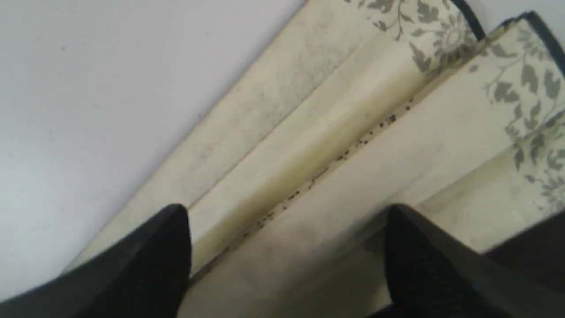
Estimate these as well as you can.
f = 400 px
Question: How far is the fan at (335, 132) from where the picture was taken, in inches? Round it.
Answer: 5

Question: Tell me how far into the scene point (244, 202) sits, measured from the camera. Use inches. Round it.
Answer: 5

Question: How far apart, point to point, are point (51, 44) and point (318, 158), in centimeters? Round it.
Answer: 12

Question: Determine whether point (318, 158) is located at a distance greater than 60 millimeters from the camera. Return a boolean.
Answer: True

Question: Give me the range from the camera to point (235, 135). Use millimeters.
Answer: 140

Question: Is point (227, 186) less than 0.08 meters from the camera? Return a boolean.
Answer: False

